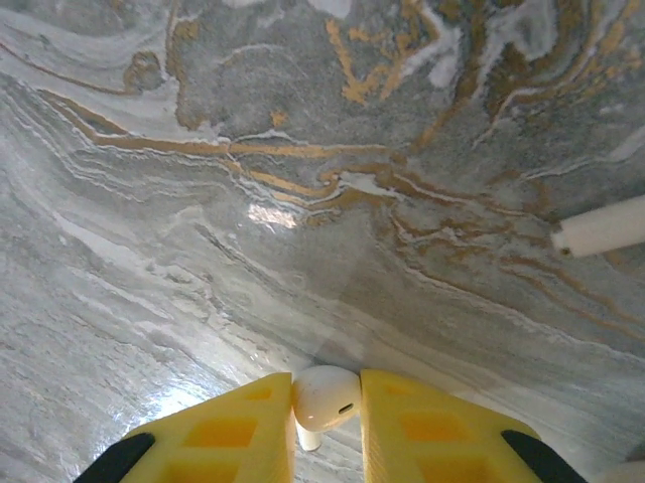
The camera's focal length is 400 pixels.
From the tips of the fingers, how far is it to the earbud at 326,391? 0.5 cm
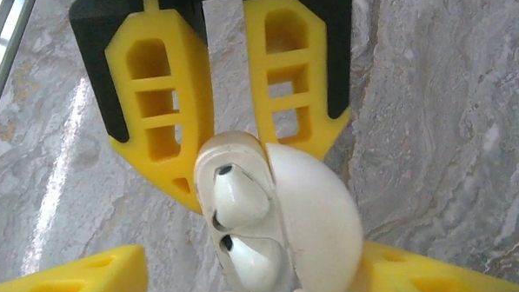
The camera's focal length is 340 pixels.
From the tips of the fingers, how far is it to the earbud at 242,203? 2.1 cm
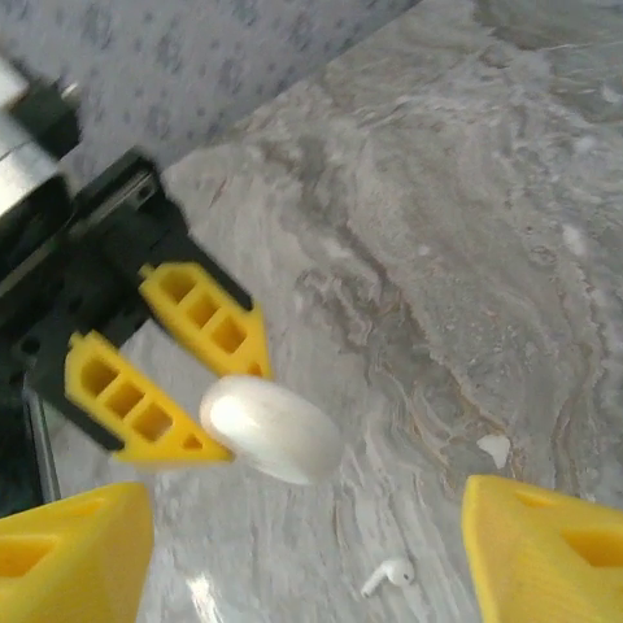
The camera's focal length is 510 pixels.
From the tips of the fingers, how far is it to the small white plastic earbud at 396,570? 23.7 cm
